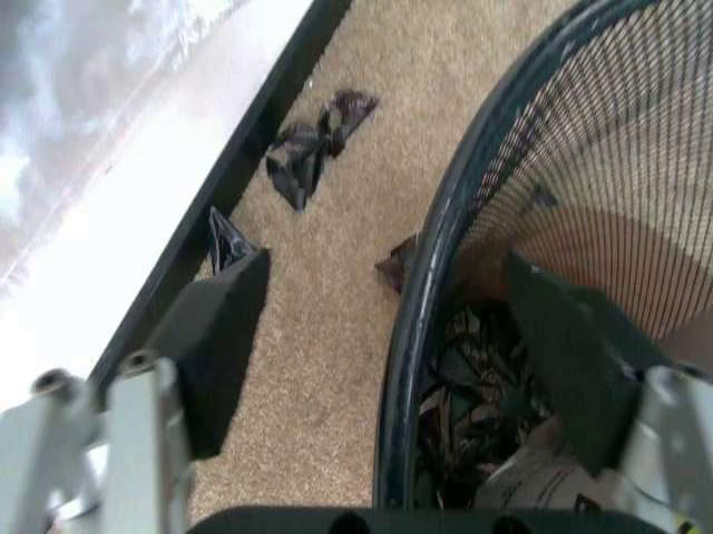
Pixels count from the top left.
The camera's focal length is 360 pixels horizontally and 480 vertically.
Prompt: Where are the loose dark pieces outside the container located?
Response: They are lying on the carpet, between the container and the pale surface with a black edge.

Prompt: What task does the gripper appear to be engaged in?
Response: Picking up litter and putting it in a bin

Prompt: How far is the spot at pixel (247, 158) from where the picture was taken in cm? Number only.
Response: 35.5

Prompt: What is the distance between the camera and the spot at pixel (362, 63) in cm? Number only.
Response: 40.7

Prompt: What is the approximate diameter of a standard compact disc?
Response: A standard compact disc is approximately 12 centimetres in diameter.

Prompt: The black scrap @ (318, 145) is how far from the camera in cm? Number only.
Response: 39.0

Prompt: Figure out whether the spot at pixel (312, 50) or the spot at pixel (104, 374) is nearer the camera.
Response: spot at pixel (104, 374)

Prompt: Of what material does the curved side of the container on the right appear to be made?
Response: Dark wire or metal mesh

